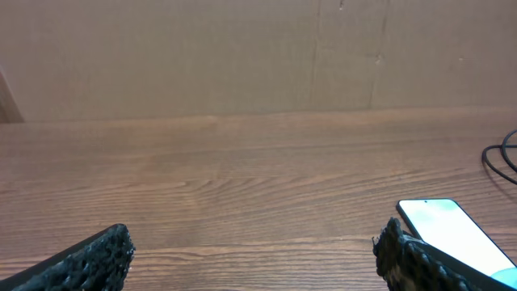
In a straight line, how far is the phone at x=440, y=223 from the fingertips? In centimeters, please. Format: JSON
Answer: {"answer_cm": 31.0}
